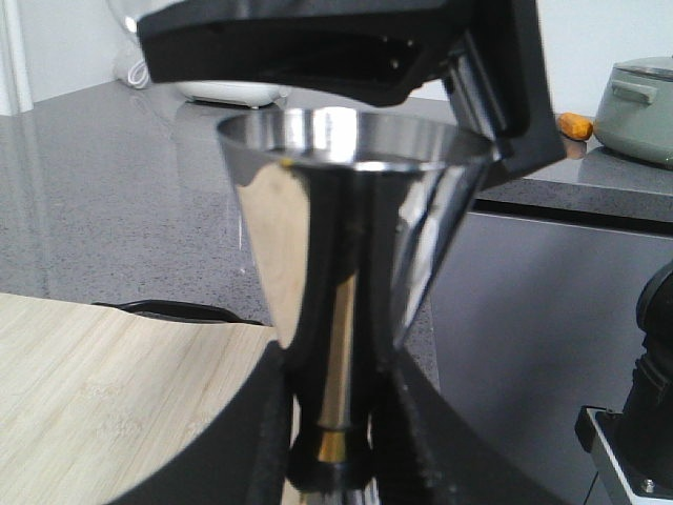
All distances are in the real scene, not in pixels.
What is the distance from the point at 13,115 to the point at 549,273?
0.827 m

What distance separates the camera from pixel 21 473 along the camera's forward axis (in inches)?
8.41

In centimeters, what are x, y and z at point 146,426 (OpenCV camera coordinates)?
(-8.8, 9.0, 24.2)

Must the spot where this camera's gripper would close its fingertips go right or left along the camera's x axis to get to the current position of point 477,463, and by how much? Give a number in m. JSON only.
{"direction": "right", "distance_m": 0.019}

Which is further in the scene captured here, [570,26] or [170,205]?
[570,26]

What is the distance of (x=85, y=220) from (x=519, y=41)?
44.6 centimetres

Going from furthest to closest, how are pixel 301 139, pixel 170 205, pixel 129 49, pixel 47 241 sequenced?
1. pixel 129 49
2. pixel 170 205
3. pixel 47 241
4. pixel 301 139

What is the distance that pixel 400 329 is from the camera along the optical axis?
0.088 metres

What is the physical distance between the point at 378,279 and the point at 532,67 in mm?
81

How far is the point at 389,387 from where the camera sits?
9.2 centimetres

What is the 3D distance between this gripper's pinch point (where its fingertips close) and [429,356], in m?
0.233

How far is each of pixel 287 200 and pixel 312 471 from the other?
0.057 m

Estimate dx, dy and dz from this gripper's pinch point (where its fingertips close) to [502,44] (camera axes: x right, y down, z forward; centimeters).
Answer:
(4.1, -7.9, 1.2)

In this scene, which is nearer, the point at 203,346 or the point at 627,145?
the point at 203,346

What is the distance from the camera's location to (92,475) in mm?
216

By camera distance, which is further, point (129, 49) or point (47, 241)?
point (129, 49)

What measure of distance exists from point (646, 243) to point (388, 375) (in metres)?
0.761

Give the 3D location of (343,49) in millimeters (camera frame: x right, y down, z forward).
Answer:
(2, -50, 144)

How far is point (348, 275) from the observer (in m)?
0.076

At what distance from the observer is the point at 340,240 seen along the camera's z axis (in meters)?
0.072

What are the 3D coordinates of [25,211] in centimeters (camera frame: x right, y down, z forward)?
(-28.7, -1.8, 48.2)

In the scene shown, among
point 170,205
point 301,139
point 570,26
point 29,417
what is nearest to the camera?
point 301,139

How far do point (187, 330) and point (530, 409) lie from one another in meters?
0.728

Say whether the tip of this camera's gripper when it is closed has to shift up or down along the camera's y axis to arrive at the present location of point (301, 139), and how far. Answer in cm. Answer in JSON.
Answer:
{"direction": "up", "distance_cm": 5.2}

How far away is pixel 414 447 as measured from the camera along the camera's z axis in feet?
0.242

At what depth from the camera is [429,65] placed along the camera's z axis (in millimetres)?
139

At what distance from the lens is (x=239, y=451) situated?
2.83 inches
